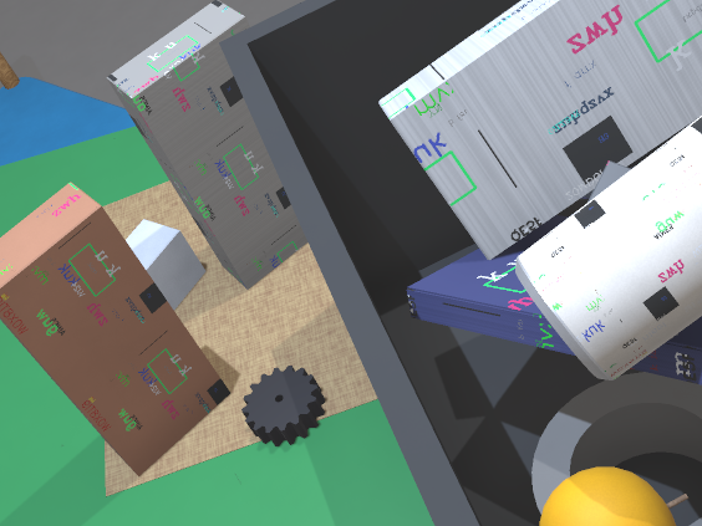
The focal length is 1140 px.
[request] Can you measure the box at column 210, row 143 to the gear at column 284, row 406 (centimetres)? Just the number.
[reply] 17.5
[request] Find the depth of the gear at column 284, row 406. (in centimetres) Just the number.
[reply] 71.2
[request] Compute the depth of the box at column 210, row 143 in camera coordinates. (in centimetres) Just the number.
[reply] 73.7
[request] Camera distance of pixel column 189, row 383 (centimetres)? Just the number.
[reply] 72.7
[request] Who's farther from the camera here, pixel column 209, row 70 or pixel column 245, row 59?
[reply] pixel column 209, row 70
[request] From where the camera stands, is pixel column 122, row 93 or pixel column 474, row 205 closer?
[reply] pixel column 474, row 205
[request] How far from the camera would you say pixel column 268, row 60 is (centimetres)? Just the number.
[reply] 62.9
[request] Depth reading at pixel column 596, row 356 (centimetres)? Just the number.
[reply] 45.9
